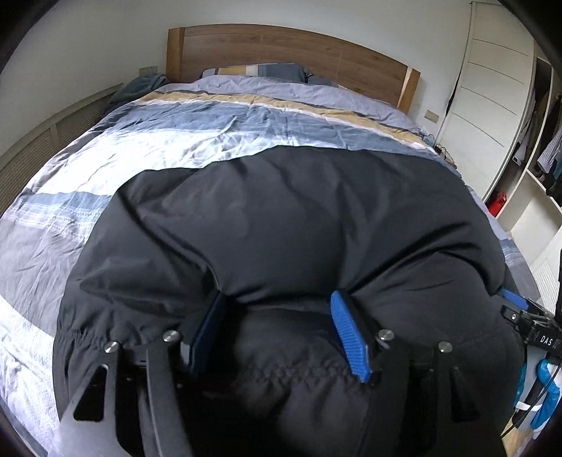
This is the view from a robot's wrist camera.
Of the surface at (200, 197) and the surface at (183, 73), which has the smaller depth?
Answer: the surface at (200, 197)
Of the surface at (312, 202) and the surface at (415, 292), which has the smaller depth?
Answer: the surface at (415, 292)
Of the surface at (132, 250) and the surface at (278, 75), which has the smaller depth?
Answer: the surface at (132, 250)
